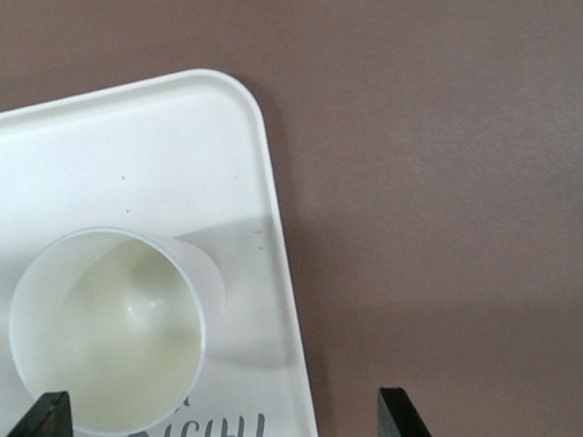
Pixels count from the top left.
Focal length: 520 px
Prompt: Could you estimate how far point [28, 311] is from the camera? Give it in centimeters. Tell me briefly.
Response: 20.2 cm, roughly.

Prompt: depth from camera for point [98, 11]
Give it in centimeters. Tell me briefly.
Response: About 27.1 cm from the camera.

Prompt: I'd like to know the distance between point [28, 311] and point [459, 266]. Give it in centimeters. Tell me briefly.
Response: It's about 19.7 cm.

Prompt: So how far away from us is point [542, 268] in this picture? Give it in centimeters. Tell me briefly.
Response: 25.8 cm from the camera.

